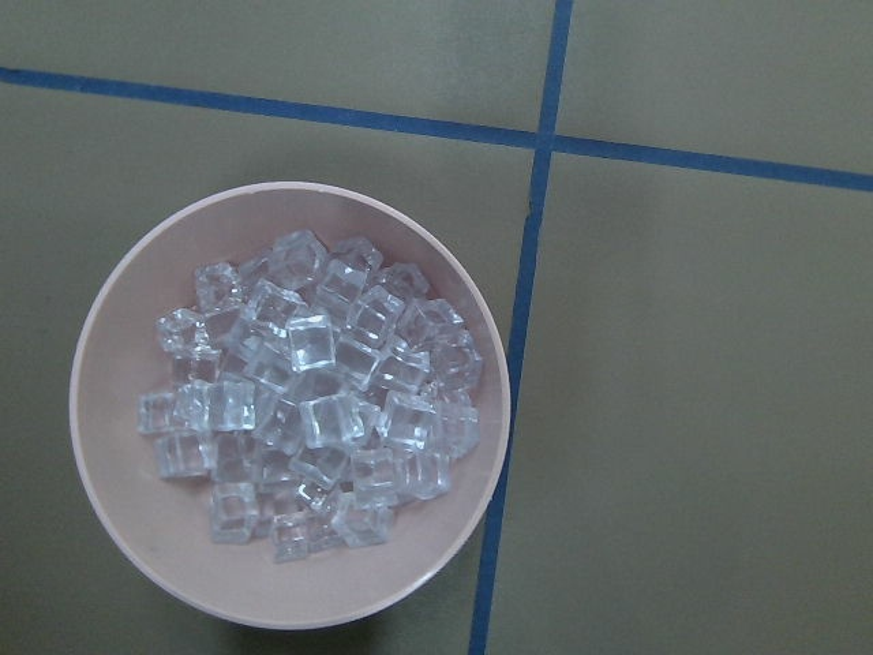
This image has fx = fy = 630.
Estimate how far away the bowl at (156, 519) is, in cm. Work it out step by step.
Actual span ≈ 20.1 cm
Edges: (289, 182), (289, 628)
Span in pixels = 628 - 182 = 446 px
Depth = focal length * actual span / span in pixels = 630 * 20.1 / 446 = 28.4 cm
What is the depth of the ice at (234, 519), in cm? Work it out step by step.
Actual span ≈ 3.0 cm
Edges: (234, 483), (234, 542)
Span in pixels = 542 - 483 = 59 px
Depth = focal length * actual span / span in pixels = 630 * 3.0 / 59 = 32.0 cm
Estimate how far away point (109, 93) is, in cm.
39.2
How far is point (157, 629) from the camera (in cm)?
38.0
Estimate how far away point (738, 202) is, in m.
0.38
